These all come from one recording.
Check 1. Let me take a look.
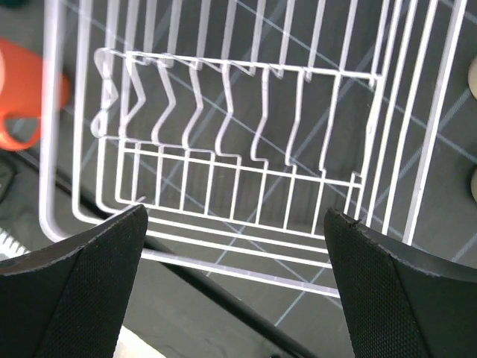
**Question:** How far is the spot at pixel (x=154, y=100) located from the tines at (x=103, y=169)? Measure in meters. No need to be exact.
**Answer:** Looks like 0.11 m.

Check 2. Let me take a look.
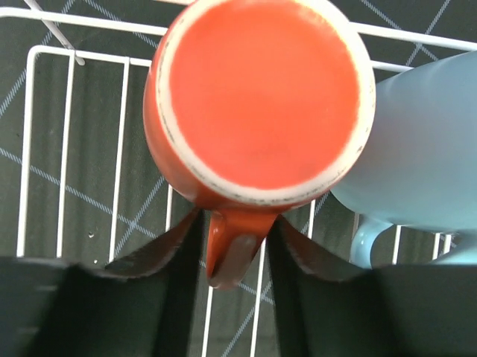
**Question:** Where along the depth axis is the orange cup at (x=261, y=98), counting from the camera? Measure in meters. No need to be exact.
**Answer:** Maybe 0.08 m.

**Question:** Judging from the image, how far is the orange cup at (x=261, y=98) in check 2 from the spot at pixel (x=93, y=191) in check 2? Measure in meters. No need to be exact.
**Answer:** Best guess: 0.15 m.

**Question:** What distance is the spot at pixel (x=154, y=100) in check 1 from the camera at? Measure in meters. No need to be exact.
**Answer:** That's 0.35 m.

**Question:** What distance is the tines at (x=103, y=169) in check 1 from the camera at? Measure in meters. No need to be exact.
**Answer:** Its depth is about 0.37 m.

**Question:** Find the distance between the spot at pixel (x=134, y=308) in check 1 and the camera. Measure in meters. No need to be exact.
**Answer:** I'd say 0.38 m.

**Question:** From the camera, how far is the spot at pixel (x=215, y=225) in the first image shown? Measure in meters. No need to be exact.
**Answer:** It's about 0.36 m away.

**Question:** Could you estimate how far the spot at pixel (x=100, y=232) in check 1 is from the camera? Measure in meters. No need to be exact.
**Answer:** It's roughly 0.11 m from the lens.

